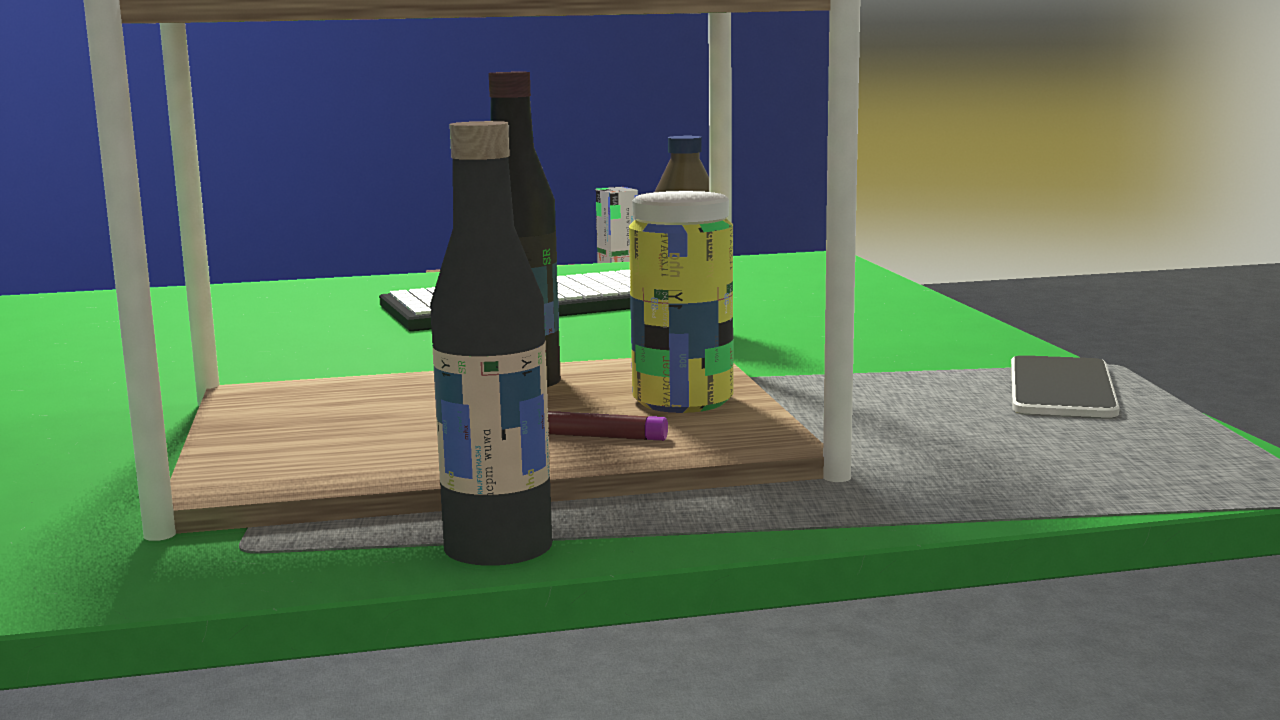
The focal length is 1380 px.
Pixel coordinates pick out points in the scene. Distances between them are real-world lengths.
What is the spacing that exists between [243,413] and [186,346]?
30.9 cm

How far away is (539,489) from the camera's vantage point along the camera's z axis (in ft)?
2.434

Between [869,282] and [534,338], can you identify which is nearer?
[534,338]

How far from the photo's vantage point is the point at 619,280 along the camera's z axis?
1443 millimetres

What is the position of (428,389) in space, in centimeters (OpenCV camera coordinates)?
(-15.9, 2.2, 103.7)

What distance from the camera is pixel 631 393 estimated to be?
1016 millimetres

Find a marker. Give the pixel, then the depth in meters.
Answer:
(607, 425), 0.901 meters

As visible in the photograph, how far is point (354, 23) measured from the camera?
12.448ft

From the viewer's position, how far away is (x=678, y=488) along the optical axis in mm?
847

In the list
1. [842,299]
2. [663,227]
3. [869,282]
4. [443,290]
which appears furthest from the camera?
[869,282]

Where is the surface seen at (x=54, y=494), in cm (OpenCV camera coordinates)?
(-36.7, 8.4, 86.7)

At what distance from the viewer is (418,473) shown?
2.774ft

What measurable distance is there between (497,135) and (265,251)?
311.0 centimetres

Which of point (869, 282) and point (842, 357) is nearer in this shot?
point (842, 357)

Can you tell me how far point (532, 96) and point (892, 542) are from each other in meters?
3.772

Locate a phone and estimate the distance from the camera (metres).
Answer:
[1063, 387], 1.032 metres

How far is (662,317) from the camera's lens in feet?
3.098

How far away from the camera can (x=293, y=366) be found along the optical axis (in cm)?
117.8

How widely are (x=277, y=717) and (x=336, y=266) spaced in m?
1.790
